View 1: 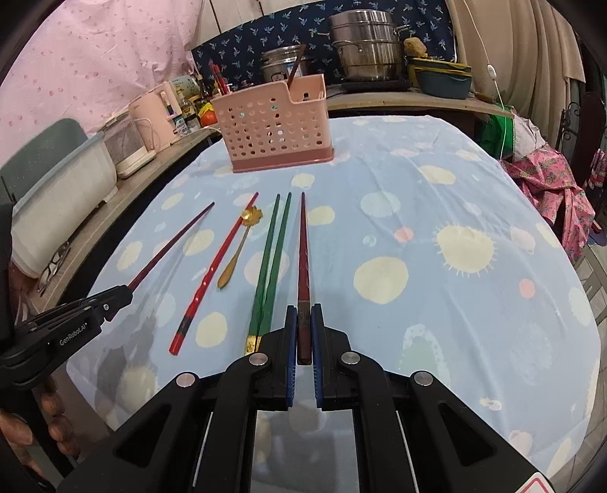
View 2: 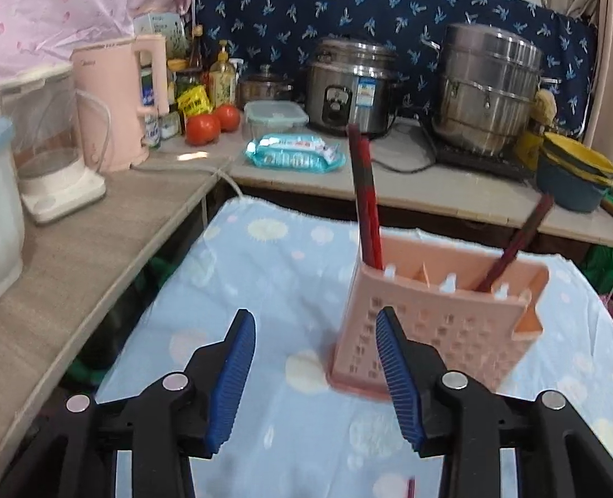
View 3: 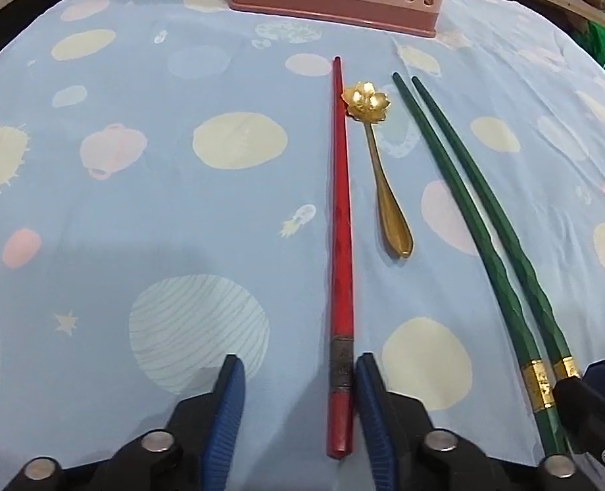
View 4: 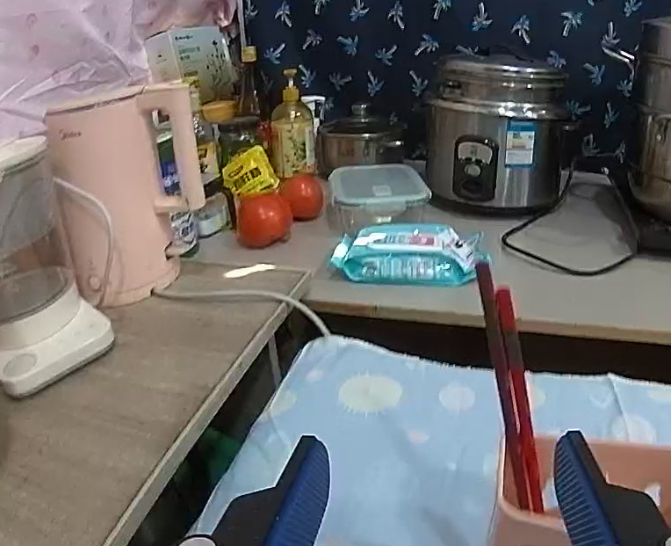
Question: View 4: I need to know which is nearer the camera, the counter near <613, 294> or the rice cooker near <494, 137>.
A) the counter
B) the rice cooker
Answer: A)

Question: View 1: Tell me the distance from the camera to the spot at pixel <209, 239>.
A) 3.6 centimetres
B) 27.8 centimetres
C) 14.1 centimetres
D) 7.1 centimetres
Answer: B)

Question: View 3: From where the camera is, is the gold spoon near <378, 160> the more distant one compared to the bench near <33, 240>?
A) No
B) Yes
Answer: B)

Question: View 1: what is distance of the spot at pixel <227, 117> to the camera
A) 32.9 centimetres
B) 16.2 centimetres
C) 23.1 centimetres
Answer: A)

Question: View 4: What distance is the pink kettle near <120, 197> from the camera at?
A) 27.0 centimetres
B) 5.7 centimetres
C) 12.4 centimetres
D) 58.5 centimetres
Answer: D)

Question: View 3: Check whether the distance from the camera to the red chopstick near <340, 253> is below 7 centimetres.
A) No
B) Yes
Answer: A)

